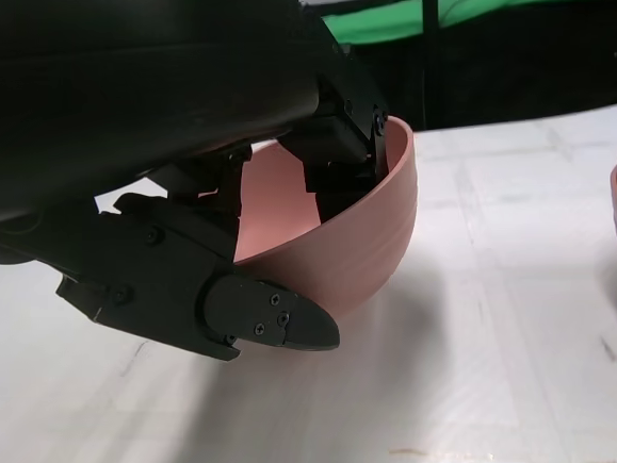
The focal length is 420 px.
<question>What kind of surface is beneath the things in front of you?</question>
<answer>It is a whitish surface with faint lines and a few marks on it.</answer>
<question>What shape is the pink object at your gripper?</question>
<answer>Rounded and hollow, with a curved rim</answer>
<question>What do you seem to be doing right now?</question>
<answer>I seem to be gripping a pink bowl by its rim, either to lift it or to set it down.</answer>
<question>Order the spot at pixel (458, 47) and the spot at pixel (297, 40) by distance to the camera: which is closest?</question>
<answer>spot at pixel (297, 40)</answer>
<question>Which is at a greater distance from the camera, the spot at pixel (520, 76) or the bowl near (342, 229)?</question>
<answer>spot at pixel (520, 76)</answer>
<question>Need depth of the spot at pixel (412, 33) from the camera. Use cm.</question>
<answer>73.6</answer>
